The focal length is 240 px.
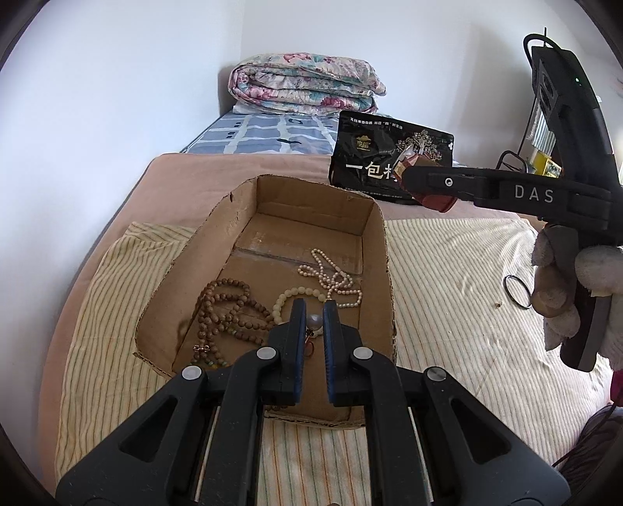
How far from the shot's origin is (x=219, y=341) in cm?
18.8

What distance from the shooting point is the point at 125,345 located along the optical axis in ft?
0.538

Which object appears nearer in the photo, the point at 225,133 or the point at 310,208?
the point at 310,208

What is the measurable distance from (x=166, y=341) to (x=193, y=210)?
233 mm

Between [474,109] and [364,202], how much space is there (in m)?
2.015

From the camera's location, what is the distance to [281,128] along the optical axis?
2.575 ft

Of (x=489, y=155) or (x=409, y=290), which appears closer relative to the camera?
(x=409, y=290)

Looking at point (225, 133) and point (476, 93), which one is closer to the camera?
point (225, 133)

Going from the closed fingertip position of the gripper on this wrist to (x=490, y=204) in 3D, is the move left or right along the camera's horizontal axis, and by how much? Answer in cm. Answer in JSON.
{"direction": "right", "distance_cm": 8.8}

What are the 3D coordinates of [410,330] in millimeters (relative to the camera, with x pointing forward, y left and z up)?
(226, -104, -89)

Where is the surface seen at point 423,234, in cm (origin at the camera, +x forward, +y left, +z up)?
(35.6, -17.9, 1.7)

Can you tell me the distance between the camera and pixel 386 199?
428mm

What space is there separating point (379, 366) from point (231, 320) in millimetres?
163

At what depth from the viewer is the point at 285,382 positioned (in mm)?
66

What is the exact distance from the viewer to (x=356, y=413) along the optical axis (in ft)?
0.510

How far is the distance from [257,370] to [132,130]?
501 mm

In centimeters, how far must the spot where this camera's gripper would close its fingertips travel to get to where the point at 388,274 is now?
9.7

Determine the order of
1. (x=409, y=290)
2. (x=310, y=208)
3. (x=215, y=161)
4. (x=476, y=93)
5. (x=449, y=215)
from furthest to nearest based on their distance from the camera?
(x=476, y=93) > (x=215, y=161) > (x=449, y=215) > (x=310, y=208) > (x=409, y=290)

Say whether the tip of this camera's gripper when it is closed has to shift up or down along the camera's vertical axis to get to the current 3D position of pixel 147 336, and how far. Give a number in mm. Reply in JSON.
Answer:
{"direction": "down", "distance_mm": 30}

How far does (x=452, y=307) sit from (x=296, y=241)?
213 millimetres

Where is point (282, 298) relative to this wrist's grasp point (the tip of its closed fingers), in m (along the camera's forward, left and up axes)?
(0.102, 0.029, -0.017)

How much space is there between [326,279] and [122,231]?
0.305 metres

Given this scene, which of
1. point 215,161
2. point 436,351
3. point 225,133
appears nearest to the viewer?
point 436,351

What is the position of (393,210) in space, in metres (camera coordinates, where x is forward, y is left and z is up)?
(0.406, -0.143, 0.063)

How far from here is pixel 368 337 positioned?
0.629 feet

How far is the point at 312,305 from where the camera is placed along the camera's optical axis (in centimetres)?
23.5

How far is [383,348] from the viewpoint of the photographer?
0.158 meters
